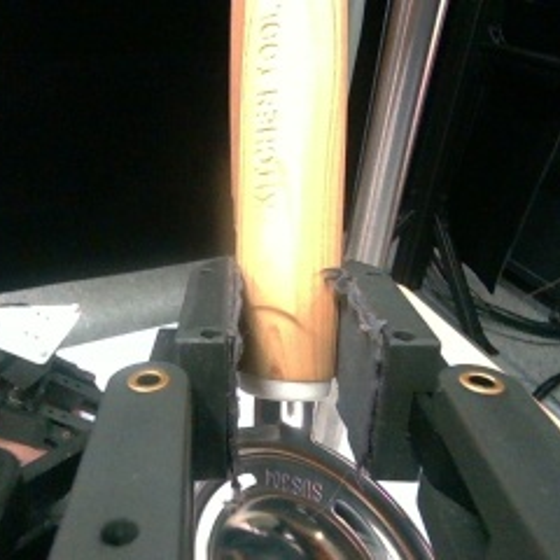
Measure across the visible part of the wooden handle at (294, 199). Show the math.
Physical size ≈ 2.2 cm
Opposite edges: (234, 199), (341, 199)
Size in pixels = 341 − 234 = 107 px
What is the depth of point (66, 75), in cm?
108.8
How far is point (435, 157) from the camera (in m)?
1.377
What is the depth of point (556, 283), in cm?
148.7
